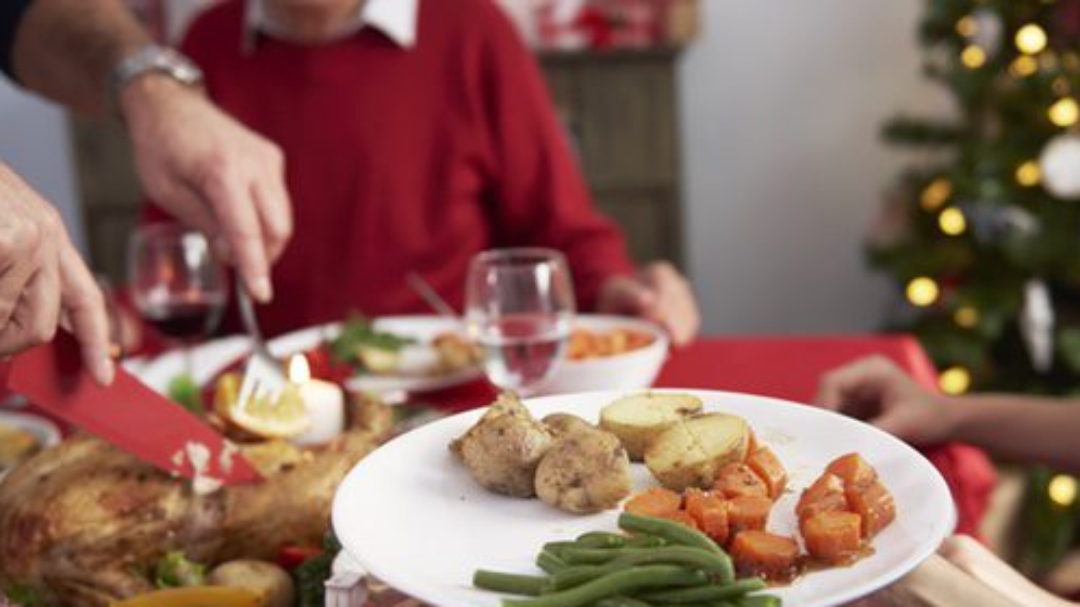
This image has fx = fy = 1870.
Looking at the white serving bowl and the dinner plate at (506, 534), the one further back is the white serving bowl.
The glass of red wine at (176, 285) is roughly seven centimetres across.
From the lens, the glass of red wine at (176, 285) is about one hundred thirty-five centimetres away.
